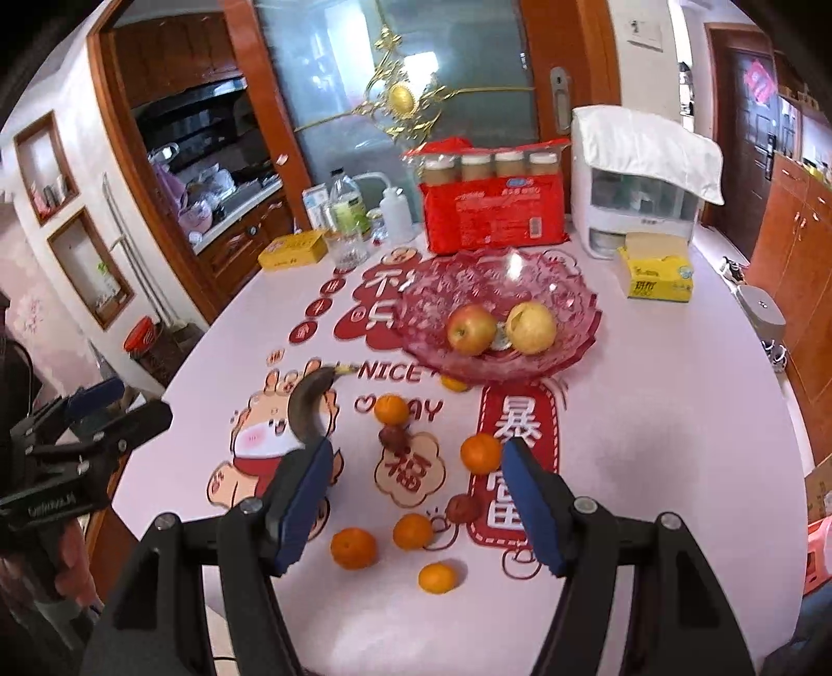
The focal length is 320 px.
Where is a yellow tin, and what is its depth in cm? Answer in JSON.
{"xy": [293, 251], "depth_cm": 70.0}
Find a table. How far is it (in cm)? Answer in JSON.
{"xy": [676, 416], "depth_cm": 29.4}
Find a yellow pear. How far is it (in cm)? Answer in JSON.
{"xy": [531, 328], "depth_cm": 36.1}
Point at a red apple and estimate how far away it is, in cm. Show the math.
Pixel: (471, 329)
Edge pixels: (461, 355), (480, 305)
Span in pixels = sqrt((480 - 461)**2 + (355 - 305)**2) = 53 px
True span ~ 6.7 cm
Distance = focal length * true span / span in pixels = 320 * 6.7 / 53 = 40.5 cm
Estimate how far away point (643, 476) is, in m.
0.26
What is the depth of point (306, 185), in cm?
73.0
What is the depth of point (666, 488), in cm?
24.5
